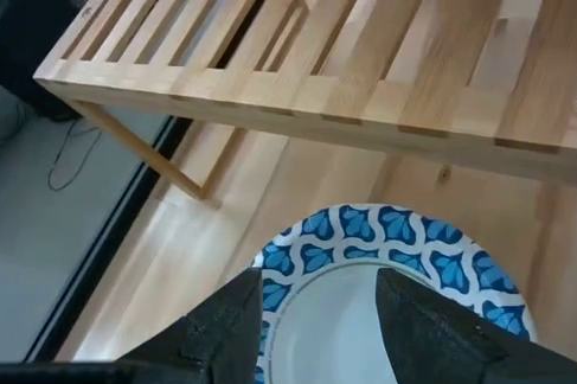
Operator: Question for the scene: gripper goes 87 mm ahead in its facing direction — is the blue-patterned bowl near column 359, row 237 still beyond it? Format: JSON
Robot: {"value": true}
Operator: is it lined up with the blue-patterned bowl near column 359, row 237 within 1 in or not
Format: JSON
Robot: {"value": false}
